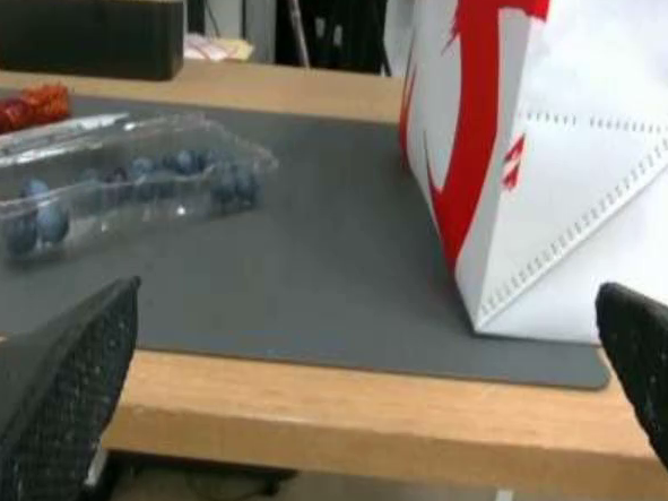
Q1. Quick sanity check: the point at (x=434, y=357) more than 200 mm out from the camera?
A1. yes

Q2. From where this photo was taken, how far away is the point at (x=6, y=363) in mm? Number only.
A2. 88

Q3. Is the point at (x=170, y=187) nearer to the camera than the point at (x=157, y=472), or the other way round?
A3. point at (x=170, y=187)

